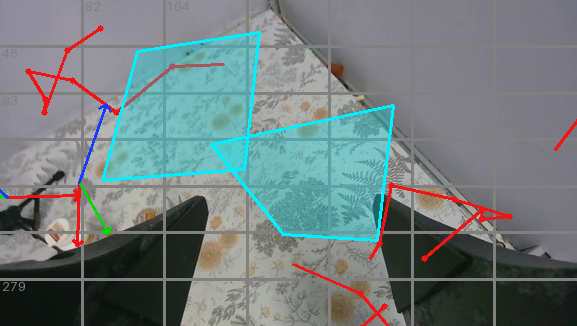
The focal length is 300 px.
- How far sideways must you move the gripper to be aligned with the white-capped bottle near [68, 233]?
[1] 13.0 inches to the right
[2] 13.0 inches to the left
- [2]
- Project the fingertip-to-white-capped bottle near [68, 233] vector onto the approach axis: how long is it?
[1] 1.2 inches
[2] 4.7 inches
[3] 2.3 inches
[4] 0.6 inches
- [2]
